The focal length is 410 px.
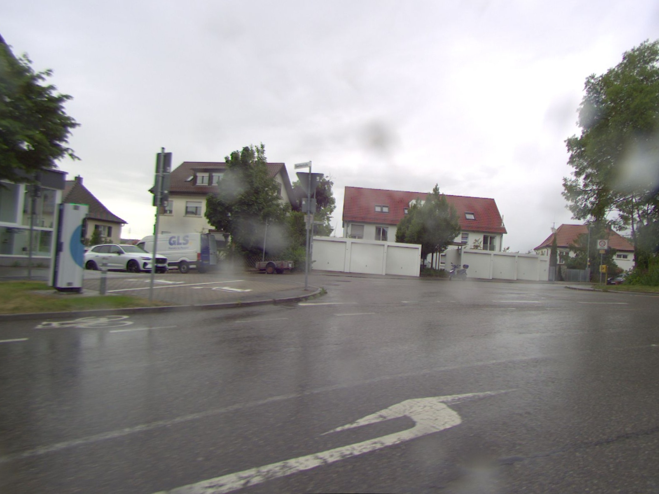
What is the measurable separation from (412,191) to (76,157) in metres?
48.3

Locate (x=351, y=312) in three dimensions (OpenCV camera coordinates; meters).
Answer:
(0.47, 1.32, 8.50)

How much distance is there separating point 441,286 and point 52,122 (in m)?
12.5

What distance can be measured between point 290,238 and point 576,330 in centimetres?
2873

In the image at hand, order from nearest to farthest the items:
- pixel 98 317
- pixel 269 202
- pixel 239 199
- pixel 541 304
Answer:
pixel 98 317 → pixel 541 304 → pixel 239 199 → pixel 269 202

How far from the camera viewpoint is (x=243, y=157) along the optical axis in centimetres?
2653

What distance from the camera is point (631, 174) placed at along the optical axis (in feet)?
64.5

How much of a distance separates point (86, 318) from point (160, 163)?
3.23 metres

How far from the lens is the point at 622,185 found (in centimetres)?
2293

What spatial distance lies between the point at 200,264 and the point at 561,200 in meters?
24.6

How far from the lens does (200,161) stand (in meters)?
43.8

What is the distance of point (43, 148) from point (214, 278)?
19.2ft

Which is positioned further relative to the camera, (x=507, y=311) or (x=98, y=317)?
(x=507, y=311)

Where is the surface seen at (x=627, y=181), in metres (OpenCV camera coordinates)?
(15.54, -3.29, 20.30)

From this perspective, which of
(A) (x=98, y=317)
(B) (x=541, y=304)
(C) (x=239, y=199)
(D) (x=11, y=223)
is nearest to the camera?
(A) (x=98, y=317)

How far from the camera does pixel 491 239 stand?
2037 inches

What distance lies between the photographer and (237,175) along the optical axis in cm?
2626

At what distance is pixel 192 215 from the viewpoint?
39.3 m

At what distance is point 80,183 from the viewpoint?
1959 inches

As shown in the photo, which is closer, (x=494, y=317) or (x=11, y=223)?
(x=494, y=317)

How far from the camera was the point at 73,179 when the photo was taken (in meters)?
49.2

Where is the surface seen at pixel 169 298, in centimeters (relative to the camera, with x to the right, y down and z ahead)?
(-328, 102, 853)

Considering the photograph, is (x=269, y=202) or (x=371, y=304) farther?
(x=269, y=202)
